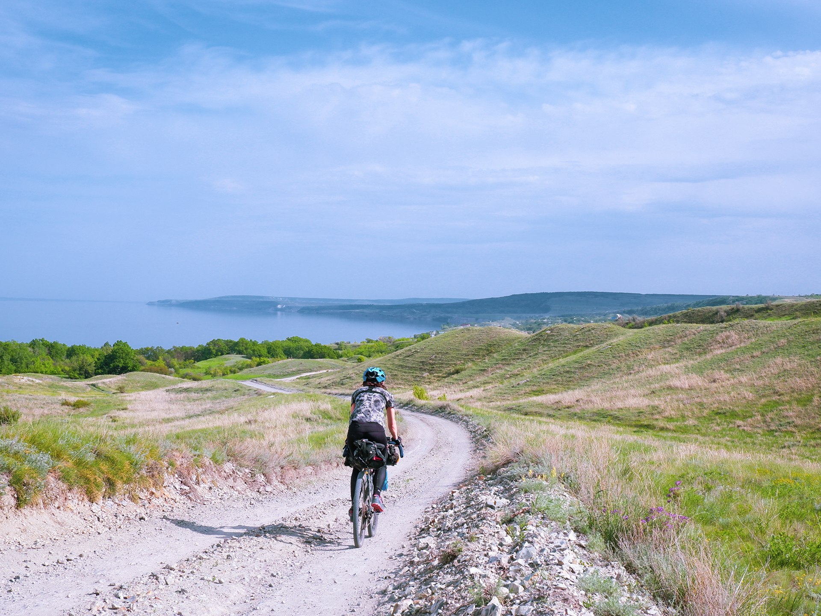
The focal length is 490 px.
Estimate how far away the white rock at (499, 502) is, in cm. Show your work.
Edges: (486, 498), (508, 504)
Physical size ≈ 34.3 cm
Size in the image = √((508 - 486)² + (504 - 498)²) = 23 px
Distance from the camera = focal length × physical size / size in the image = 490 × 34.3 / 23 = 730.7 cm
